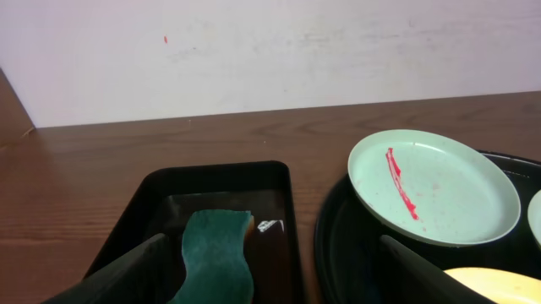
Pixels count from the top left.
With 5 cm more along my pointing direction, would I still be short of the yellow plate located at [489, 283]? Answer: yes
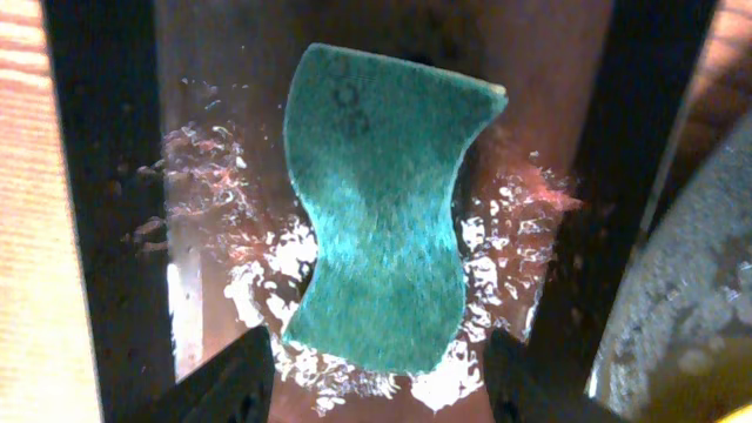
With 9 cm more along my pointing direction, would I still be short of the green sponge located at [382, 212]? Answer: no
